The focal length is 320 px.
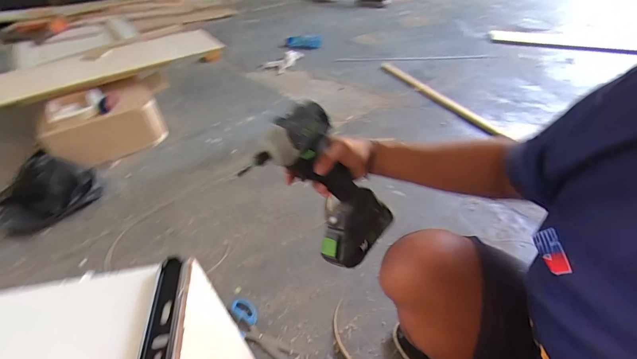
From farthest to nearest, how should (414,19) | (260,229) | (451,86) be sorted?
1. (414,19)
2. (451,86)
3. (260,229)

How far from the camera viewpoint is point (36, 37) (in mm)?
1425

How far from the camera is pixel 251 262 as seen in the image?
0.832 meters

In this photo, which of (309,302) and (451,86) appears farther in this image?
(451,86)

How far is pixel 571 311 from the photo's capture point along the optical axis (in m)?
0.230

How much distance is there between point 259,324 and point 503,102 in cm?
142.8

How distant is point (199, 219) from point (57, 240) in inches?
15.18

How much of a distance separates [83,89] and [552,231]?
1.385m

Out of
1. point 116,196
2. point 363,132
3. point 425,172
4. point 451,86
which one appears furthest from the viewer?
point 451,86

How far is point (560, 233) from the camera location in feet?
0.846

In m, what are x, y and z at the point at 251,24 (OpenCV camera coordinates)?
(-0.417, -0.961, 1.971)

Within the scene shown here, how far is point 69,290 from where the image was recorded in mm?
217

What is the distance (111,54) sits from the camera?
1.218m

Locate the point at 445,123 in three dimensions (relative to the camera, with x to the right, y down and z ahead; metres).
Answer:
(0.523, -0.229, 1.299)

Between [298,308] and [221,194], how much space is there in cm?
43.2

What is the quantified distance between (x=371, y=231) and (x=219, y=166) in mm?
770

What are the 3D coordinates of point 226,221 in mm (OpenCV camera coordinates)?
(-269, 124, 931)

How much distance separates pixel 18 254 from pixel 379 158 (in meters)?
0.999

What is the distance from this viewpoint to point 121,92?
3.796ft

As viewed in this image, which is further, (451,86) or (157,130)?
(451,86)

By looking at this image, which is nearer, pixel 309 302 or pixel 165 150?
pixel 309 302

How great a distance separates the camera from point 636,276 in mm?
182

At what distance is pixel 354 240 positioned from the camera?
466 millimetres
